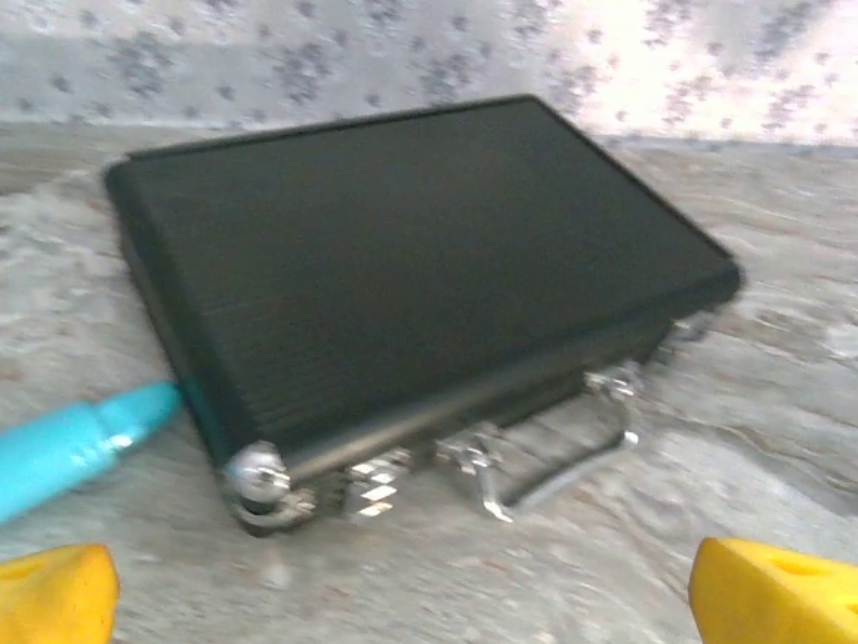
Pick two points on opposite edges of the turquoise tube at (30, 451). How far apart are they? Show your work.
Actual size ≈ 3.0 cm
Endpoints: (19, 427), (52, 495)
Size in the image = √((52 − 19)² + (495 − 427)²) = 76 px
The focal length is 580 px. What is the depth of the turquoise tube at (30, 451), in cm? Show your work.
Distance = focal length × actual size ÷ size in the image = 580 × 3.0 ÷ 76 = 22.9 cm
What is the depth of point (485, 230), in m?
0.301
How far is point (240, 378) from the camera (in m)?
0.220
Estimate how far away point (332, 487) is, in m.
0.222
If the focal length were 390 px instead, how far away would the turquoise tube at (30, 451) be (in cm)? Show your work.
Distance = focal length × actual size ÷ size in the image = 390 × 3.0 ÷ 76 = 15.4 cm
